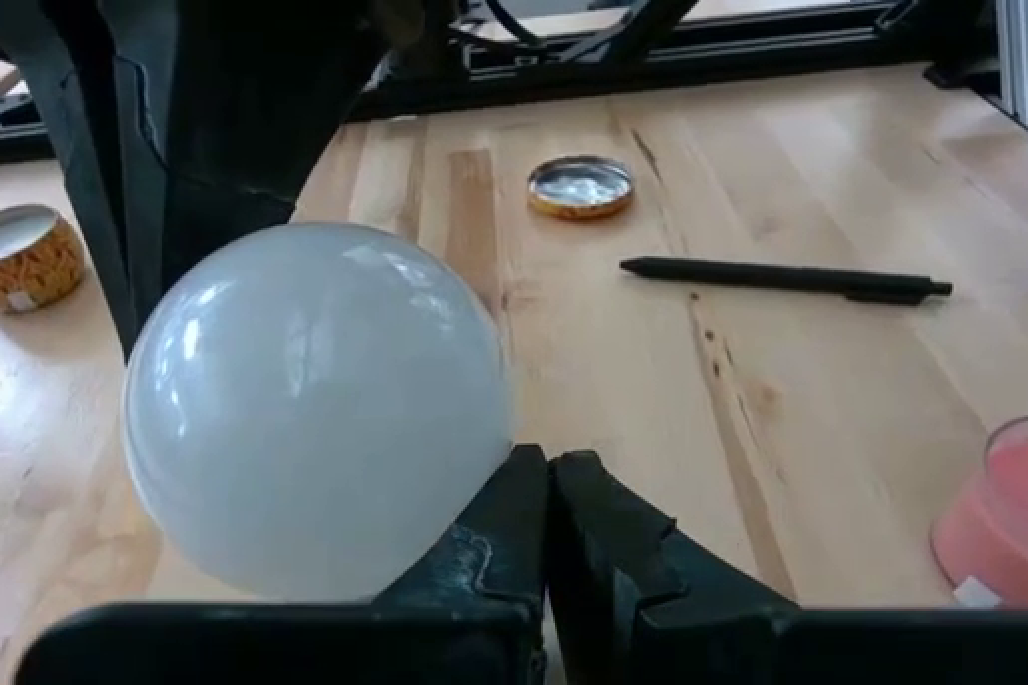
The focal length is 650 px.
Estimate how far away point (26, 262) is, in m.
0.334
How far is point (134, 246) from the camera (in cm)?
10.4
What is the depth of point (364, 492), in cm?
9.3
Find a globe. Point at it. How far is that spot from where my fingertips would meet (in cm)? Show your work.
Where the fingertips would meet: pixel (547, 479), depth ≈ 11.0 cm
Globe: pixel (316, 390), depth ≈ 9.2 cm
Ahead = object depth - fingertip depth = 9.2 - 11.0 = -1.8 cm
Right of the fingertips ≈ -3.4 cm
Down from the fingertips ≈ -1.6 cm
Distance = √(ahead² + right² + down²) = √((-1.8)² + (-3.4)² + (-1.6)²) = 4.2 cm
